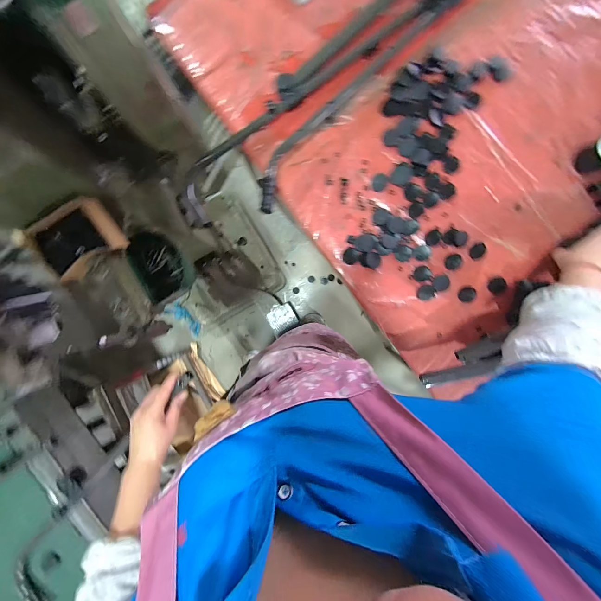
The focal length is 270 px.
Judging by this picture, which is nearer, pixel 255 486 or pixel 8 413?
pixel 255 486

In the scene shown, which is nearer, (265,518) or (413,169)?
(265,518)

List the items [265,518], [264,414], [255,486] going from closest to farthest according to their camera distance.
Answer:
[265,518]
[255,486]
[264,414]

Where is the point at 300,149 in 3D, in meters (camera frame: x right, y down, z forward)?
(0.000, -0.308, 0.549)

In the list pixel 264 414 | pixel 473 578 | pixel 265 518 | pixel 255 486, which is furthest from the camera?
pixel 264 414

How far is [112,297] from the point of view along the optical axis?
0.492 metres

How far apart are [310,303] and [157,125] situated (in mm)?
1057

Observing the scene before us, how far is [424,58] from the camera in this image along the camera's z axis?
539mm

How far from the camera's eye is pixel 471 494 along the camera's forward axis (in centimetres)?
17.9

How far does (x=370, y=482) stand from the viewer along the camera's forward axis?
0.200m

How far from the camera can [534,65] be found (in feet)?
1.749

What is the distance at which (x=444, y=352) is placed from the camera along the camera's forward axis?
561 millimetres

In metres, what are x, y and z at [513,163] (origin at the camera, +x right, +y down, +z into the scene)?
(0.430, -0.276, 0.544)

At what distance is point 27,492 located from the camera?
1.912 ft

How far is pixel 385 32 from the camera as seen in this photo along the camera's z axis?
535 millimetres

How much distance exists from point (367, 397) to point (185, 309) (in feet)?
4.172

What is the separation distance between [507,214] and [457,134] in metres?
0.193

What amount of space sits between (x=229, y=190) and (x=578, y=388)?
1381 mm

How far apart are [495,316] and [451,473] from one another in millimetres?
478

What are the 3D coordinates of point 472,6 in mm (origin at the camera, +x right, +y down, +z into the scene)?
(343, -586, 538)

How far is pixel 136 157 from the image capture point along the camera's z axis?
62.9 centimetres

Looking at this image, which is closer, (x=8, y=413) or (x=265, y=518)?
(x=265, y=518)

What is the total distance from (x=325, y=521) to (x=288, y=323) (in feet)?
3.464
